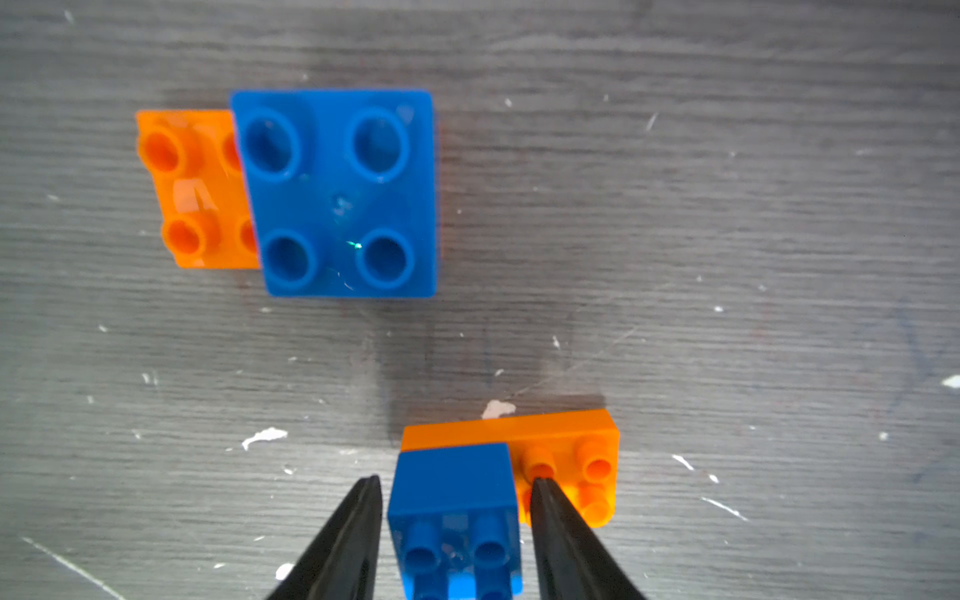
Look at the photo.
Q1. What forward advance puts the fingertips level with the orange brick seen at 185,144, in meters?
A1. Approximately 0.01 meters.

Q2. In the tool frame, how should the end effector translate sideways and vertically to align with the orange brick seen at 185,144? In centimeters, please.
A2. Shift 6 centimeters left and 8 centimeters up.

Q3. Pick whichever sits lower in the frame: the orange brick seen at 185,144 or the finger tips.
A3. The finger tips are lower in the frame.

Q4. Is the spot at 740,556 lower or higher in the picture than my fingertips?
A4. In the picture, the spot at 740,556 appears lower than the fingertips.

